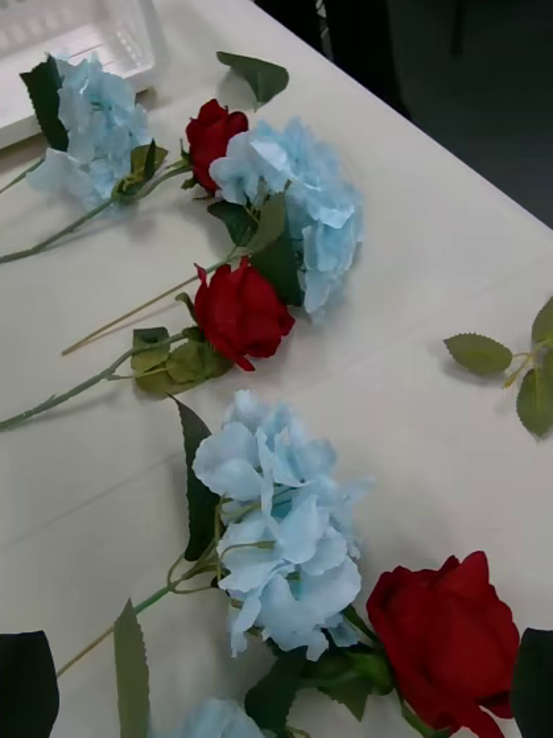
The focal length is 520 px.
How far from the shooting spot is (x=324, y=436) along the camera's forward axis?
1.188 ft

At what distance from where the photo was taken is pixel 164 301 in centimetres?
45.9

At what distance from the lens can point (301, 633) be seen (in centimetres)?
23.5

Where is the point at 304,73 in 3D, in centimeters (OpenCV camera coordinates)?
(3.3, -35.4, 63.2)

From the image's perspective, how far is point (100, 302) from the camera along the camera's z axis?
470 millimetres

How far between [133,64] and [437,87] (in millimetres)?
1515

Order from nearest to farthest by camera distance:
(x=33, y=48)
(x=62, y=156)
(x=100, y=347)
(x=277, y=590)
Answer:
(x=277, y=590) → (x=100, y=347) → (x=62, y=156) → (x=33, y=48)

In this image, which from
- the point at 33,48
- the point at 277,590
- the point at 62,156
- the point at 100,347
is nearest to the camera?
the point at 277,590

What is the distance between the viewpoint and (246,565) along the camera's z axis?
0.23m

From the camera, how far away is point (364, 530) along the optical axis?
1.058ft

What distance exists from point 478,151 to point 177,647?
5.689ft

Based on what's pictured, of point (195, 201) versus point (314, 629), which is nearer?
point (314, 629)

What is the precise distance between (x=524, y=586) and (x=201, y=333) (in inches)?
10.86

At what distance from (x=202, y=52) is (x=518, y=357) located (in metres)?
0.59

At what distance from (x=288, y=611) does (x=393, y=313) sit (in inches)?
10.06

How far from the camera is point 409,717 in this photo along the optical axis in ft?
0.82

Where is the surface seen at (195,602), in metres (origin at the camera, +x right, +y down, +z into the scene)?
(-0.050, 0.144, 0.313)

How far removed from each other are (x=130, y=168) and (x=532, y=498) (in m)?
0.46

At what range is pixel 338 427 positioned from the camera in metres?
0.36

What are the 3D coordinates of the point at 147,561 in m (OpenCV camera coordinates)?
(-0.085, 0.126, 0.332)

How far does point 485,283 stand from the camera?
1.358 ft

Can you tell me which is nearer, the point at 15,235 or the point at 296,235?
the point at 296,235

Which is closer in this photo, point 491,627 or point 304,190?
point 491,627
